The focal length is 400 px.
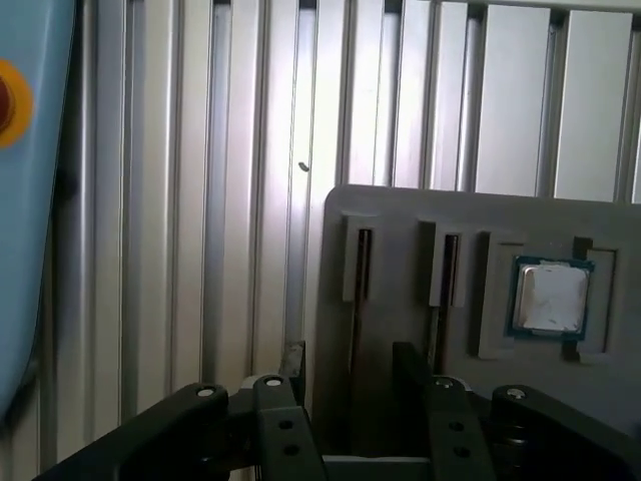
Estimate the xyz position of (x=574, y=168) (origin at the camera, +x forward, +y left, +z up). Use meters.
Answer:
(0.189, -0.122, 0.037)

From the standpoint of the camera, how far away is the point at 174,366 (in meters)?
0.192

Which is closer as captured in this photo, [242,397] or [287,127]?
[242,397]

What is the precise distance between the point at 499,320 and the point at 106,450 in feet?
0.521

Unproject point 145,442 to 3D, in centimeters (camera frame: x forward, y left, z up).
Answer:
(8.2, 3.7, -4.1)

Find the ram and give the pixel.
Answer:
(359, 266)

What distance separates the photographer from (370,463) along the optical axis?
3.10 inches

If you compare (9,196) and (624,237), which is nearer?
(9,196)

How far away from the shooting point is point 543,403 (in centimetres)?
10.2

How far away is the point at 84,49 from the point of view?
0.179 metres

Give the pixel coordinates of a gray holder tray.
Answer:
(402,216)

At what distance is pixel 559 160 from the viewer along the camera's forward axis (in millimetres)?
188

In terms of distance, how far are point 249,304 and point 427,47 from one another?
0.147 m

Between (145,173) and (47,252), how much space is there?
0.199 feet

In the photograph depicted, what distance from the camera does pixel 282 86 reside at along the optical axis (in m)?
0.184

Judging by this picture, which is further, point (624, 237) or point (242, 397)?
point (624, 237)

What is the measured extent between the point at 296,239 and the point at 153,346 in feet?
0.285

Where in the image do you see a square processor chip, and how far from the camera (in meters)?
(549, 298), 0.174 meters

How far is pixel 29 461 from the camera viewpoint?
19.4cm

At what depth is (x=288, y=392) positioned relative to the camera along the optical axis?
107 mm
